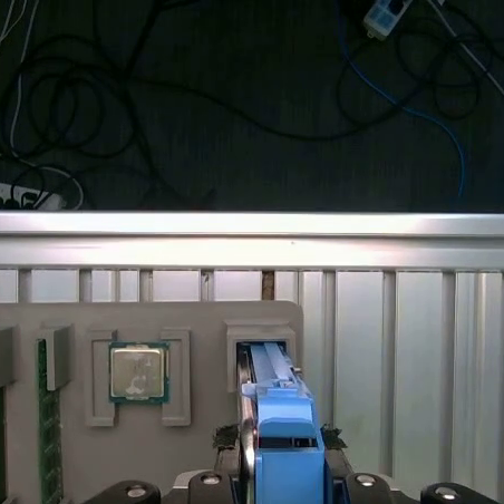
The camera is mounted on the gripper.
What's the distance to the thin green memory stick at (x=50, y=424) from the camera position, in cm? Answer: 26.3 cm from the camera.
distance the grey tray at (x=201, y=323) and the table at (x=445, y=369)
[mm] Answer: It comes to 163 mm.
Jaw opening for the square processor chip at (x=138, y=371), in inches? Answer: It measures about 1.4 in.
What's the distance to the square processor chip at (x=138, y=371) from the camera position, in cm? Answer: Close to 26.6 cm.
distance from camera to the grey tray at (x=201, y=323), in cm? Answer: 27.9 cm, roughly.
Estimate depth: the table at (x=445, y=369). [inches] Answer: The table at (x=445, y=369) sits about 11.4 in away.
